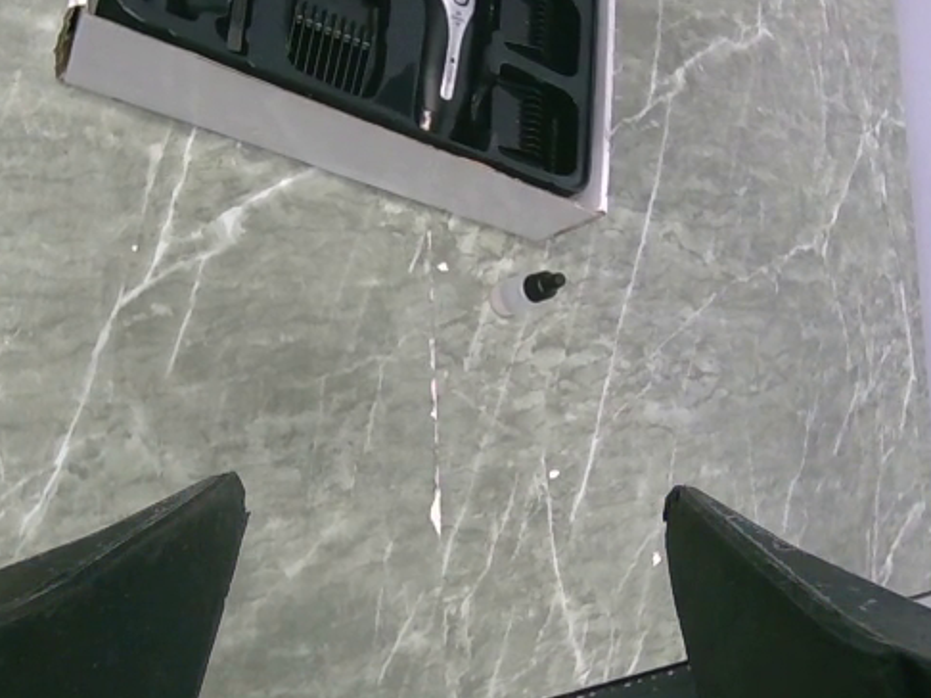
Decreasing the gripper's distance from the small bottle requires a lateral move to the right.
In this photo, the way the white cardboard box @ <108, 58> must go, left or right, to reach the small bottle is right.
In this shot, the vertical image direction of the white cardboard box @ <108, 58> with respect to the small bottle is up.
